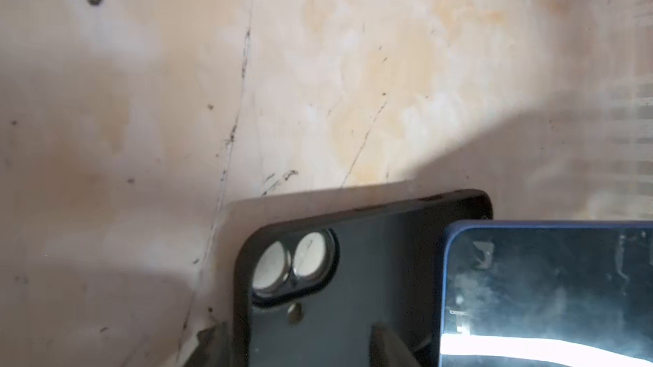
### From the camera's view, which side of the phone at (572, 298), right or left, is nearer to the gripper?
Left.

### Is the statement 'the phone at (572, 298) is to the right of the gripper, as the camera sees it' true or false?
True.

